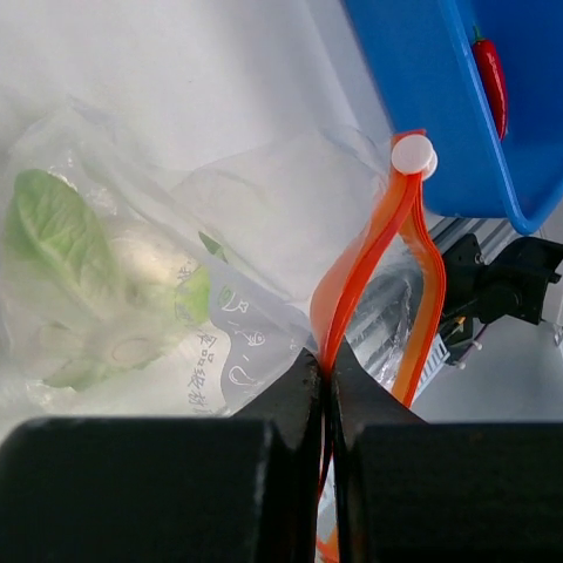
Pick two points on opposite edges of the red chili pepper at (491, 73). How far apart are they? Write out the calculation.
Physical size ~ 13.2 cm
Edge pixels: (477, 28), (506, 120)
Apparent size = sqrt((506 - 477)**2 + (120 - 28)**2) = 96 px
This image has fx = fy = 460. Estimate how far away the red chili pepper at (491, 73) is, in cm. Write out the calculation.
Distance = focal length * physical size / apparent size = 460 * 13.2 / 96 = 63.2 cm
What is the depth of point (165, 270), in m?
0.342
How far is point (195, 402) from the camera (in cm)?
36.3
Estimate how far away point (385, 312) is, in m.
0.503
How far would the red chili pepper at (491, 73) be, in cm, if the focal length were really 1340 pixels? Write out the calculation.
Distance = focal length * physical size / apparent size = 1340 * 13.2 / 96 = 184.2 cm
